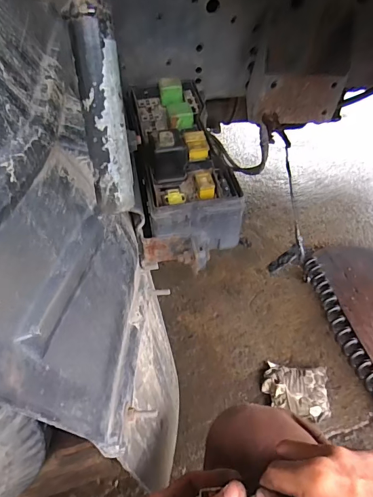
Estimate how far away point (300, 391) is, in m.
0.791
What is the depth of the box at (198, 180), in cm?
42.8
